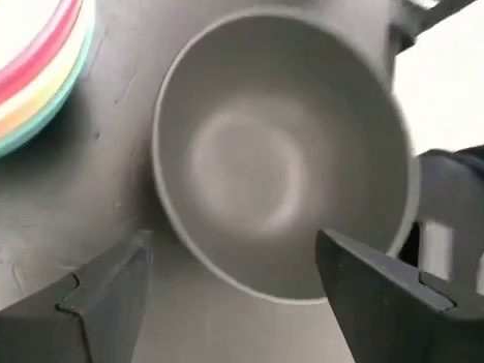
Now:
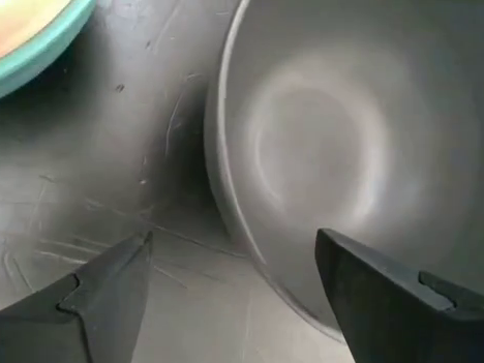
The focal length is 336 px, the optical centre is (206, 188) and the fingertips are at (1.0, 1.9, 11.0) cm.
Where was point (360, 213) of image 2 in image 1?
[284, 214]
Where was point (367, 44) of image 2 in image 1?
[274, 94]
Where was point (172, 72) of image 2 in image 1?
[135, 121]
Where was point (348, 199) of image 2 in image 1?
[274, 204]
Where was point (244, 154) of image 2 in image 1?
[188, 180]
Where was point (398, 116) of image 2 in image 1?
[306, 143]
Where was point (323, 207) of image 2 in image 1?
[256, 212]
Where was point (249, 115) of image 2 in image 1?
[191, 151]
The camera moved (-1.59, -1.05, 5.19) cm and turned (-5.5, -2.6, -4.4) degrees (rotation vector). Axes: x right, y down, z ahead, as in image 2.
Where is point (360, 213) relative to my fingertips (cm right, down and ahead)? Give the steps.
Same point in image 1: (284, 214)
Lens distortion: small
Without the rotation = (284, 214) rotated by (5.5, 2.6, 4.4) degrees = (299, 188)
Parallax in x = 299 - 360 = -61 px
Pixels from centre = 299 - 206 = 93 px
Depth = (focal length * move right - pixels from centre * move ahead) / parallax = (336 * (-1.59) - 93 * 5.19) / (-61) = (-534.24 - 482.67) / (-61) = -1016.91 / (-61) = 16.7 cm
Right of the camera = (x - centre x) * depth / focal length = (360 - 206) * 16.7 / 336 = 7.7 cm
Down from the camera = (y - centre y) * depth / focal length = (213 - 188) * 16.7 / 336 = 1.2 cm
From the fingertips = (right, down, depth) - fingertips = (7.7, 1.2, 16.7) - (1.0, 1.9, 11.0) = (6.7, -0.7, 5.7) cm
If I closed now, would that point be between the fingertips? no
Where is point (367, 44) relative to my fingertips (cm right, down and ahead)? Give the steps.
Same point in image 1: (274, 94)
Lens distortion: small
Without the rotation = (274, 94) rotated by (5.5, 2.6, 4.4) degrees = (301, 63)
Parallax in x = 301 - 367 = -66 px
Pixels from centre = 301 - 206 = 95 px
Depth = (focal length * move right - pixels from centre * move ahead) / parallax = (336 * (-1.59) - 95 * 5.19) / (-66) = (-534.24 - 493.05) / (-66) = -1027.29 / (-66) = 15.6 cm
Right of the camera = (x - centre x) * depth / focal length = (367 - 206) * 15.6 / 336 = 7.5 cm
Down from the camera = (y - centre y) * depth / focal length = (44 - 188) * 15.6 / 336 = -6.7 cm
From the fingertips = (right, down, depth) - fingertips = (7.5, -6.7, 15.6) - (1.0, 1.9, 11.0) = (6.5, -8.6, 4.6) cm
If I closed now, would that point be between the fingertips? no
